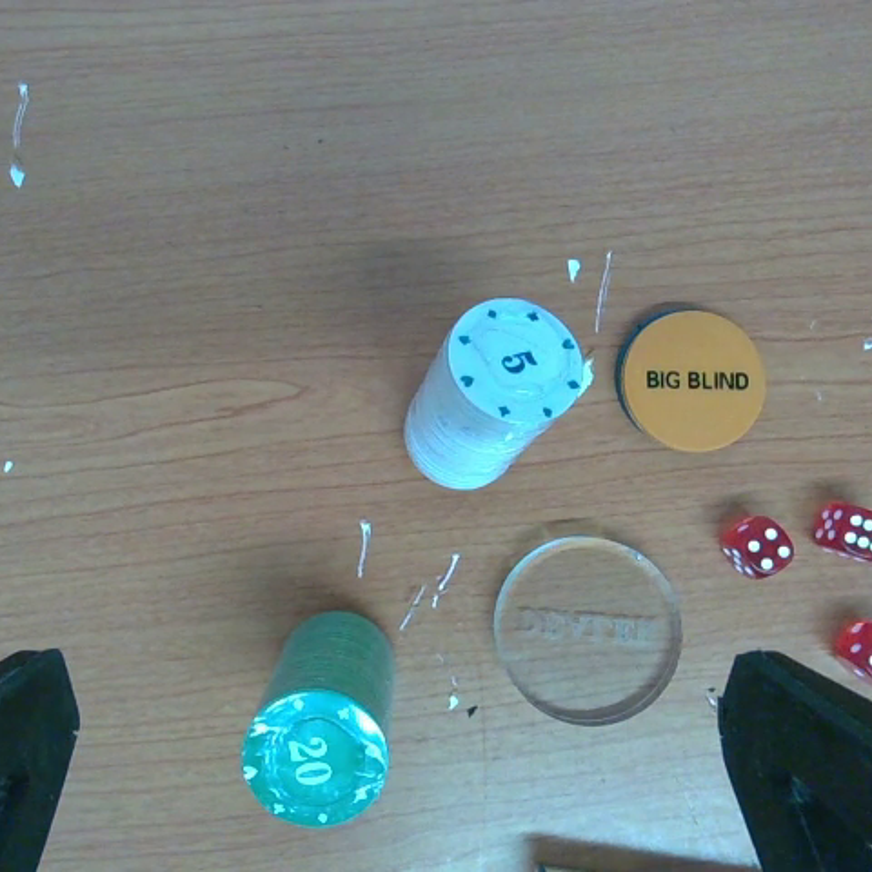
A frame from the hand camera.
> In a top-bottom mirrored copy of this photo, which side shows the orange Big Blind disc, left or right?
right
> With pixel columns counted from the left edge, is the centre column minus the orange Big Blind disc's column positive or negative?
negative
